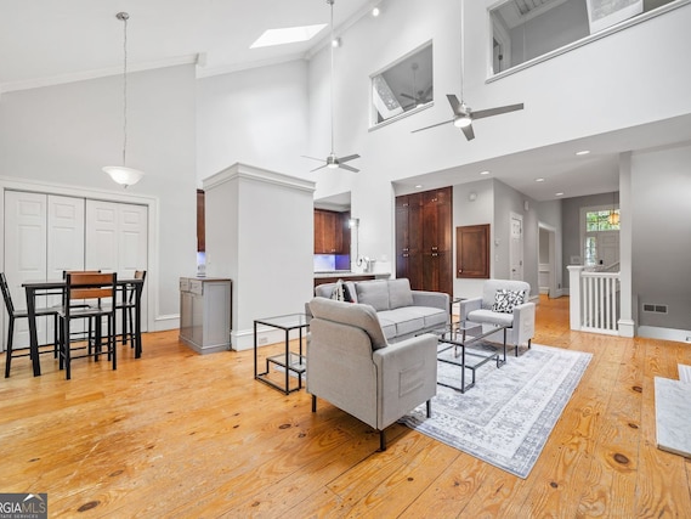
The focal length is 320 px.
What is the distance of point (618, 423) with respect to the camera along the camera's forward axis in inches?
85.2

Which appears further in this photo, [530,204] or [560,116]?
[530,204]

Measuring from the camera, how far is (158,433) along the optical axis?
219 cm

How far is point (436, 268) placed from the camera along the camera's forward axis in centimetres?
687

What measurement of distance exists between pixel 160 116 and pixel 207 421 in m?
4.96

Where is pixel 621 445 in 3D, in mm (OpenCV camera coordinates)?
(1706, 1146, 1909)

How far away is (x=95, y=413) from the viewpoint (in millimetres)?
2476

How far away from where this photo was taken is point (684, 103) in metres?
3.17

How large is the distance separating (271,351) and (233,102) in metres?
5.25

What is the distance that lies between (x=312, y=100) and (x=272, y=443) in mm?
7774

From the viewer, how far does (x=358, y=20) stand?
677cm

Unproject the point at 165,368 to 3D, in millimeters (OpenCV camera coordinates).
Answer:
(-1892, 1160, 3494)

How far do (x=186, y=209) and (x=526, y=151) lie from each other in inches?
211

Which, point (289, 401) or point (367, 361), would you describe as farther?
point (289, 401)

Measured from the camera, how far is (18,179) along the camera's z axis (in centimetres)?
419

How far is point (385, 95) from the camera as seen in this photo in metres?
6.77

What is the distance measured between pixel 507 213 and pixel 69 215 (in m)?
7.44

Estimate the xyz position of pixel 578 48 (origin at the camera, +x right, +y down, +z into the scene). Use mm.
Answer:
(2916, -2631, 3877)

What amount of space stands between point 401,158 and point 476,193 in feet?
5.63

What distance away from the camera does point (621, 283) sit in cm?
448

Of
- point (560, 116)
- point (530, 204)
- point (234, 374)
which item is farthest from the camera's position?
point (530, 204)

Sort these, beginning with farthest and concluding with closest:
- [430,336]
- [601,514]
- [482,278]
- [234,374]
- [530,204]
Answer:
[530,204], [482,278], [234,374], [430,336], [601,514]

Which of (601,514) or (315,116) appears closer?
(601,514)
